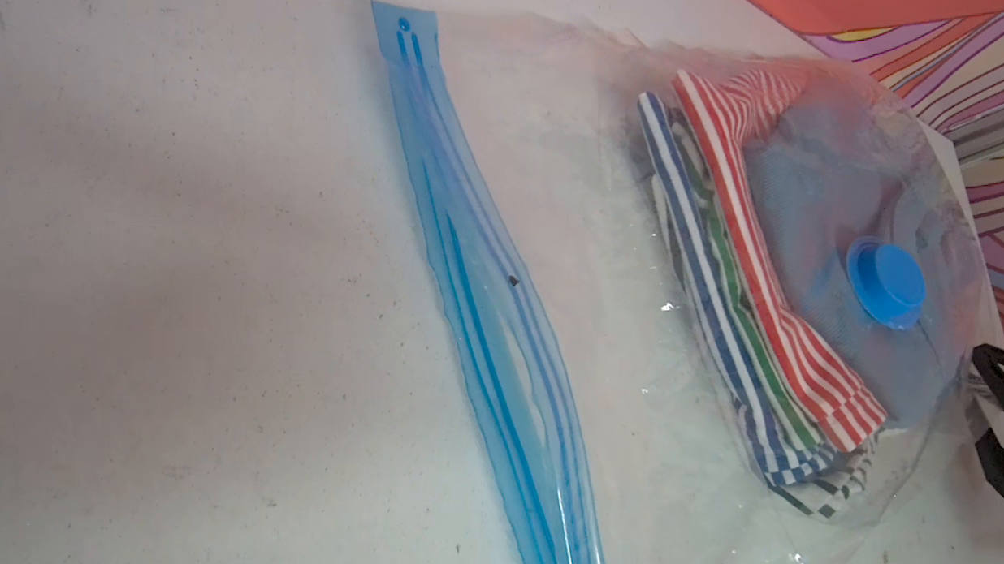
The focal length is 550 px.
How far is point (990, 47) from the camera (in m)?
0.512
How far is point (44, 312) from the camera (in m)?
0.156
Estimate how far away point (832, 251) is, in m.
0.326
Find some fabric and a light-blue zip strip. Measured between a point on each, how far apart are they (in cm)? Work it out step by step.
Fabric: pixel (806, 471), depth: about 28.9 cm
Light-blue zip strip: pixel (513, 370), depth: about 23.1 cm
Gap in the image plane: about 17.3 cm
Depth gap = 28.9 - 23.1 = 5.8 cm
Total distance = sqrt(gap in the image plane^2 + depth gap^2) = sqrt(17.3^2 + 5.8^2) = 18.2 cm
